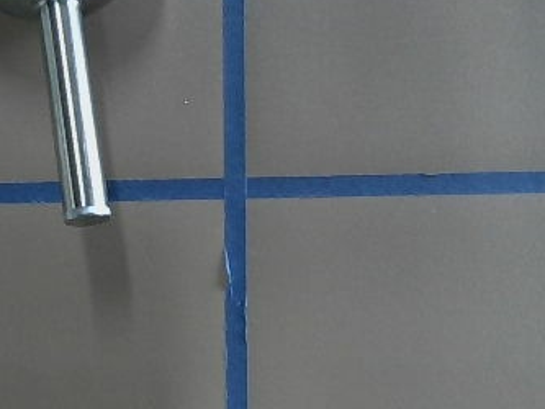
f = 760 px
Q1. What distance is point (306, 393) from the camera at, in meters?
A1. Its depth is about 0.343 m.

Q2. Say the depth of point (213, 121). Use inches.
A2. 14.0 in or so.

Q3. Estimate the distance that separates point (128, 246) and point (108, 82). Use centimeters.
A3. Roughly 7.8 cm.

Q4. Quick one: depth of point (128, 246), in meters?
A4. Around 0.348 m.

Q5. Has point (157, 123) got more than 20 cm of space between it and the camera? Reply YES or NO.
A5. YES

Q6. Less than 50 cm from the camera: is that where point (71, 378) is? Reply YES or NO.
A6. YES

